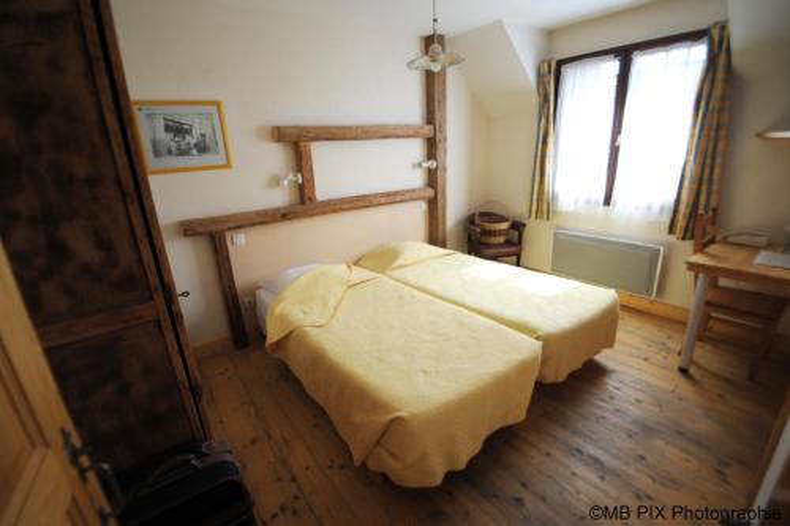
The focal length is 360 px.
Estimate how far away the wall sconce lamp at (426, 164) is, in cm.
379.5
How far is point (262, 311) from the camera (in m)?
2.788
